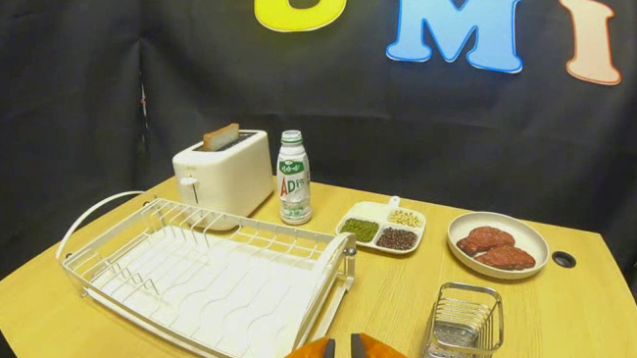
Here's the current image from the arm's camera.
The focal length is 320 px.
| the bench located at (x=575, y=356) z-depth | 25.2 cm. |
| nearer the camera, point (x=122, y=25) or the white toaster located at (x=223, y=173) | The white toaster located at (x=223, y=173). |
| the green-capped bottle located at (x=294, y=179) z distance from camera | 58.8 cm. |
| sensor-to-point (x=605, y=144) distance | 60.4 cm. |
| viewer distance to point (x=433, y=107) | 76.6 cm. |
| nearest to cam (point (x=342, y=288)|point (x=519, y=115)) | Point (x=342, y=288). |
